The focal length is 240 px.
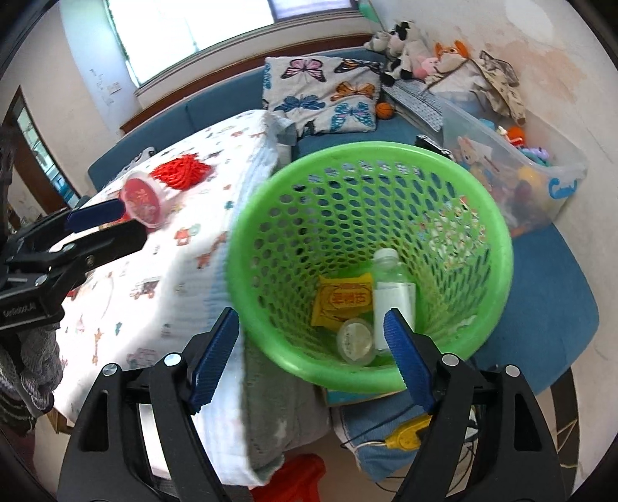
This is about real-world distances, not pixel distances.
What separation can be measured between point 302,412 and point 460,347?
0.24m

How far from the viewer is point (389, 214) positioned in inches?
13.31

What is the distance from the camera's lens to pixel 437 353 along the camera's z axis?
2.94 inches

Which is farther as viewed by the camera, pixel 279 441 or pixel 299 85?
pixel 299 85

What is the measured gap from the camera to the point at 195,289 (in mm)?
208

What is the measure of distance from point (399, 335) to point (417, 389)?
1.14 inches

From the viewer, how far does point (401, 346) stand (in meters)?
0.09

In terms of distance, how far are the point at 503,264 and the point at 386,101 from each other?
1.17 meters

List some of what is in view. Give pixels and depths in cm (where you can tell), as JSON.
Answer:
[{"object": "red crumpled net", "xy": [182, 169]}, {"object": "clear toy bin", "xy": [541, 178]}, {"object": "red cup", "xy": [143, 199], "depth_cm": 28.8}, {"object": "green basket", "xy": [370, 266]}]

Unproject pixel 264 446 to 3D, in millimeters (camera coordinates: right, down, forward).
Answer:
(-35, 149, 131)

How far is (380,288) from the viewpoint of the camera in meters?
0.34

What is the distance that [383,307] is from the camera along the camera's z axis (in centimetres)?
32.0

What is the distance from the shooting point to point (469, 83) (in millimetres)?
518

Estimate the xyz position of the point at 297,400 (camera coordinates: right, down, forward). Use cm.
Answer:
(-1.7, 19.0, 25.4)

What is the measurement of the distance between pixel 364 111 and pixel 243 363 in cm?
109.4

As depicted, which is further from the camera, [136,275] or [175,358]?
[136,275]

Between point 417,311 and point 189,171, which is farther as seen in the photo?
point 417,311

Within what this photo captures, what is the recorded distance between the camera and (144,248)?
277mm
